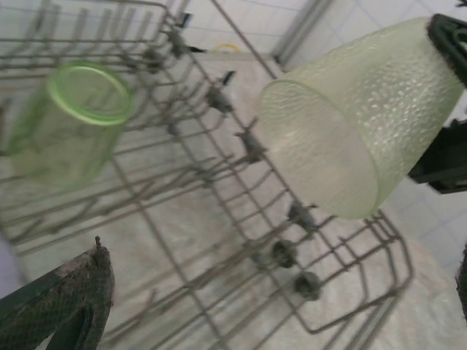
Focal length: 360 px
In real life, the smoother green cup is about 12 centimeters long.
In camera coordinates, the smoother green cup has a depth of 27 centimeters.
From the viewpoint of this photo, the tines is 46 centimeters away.
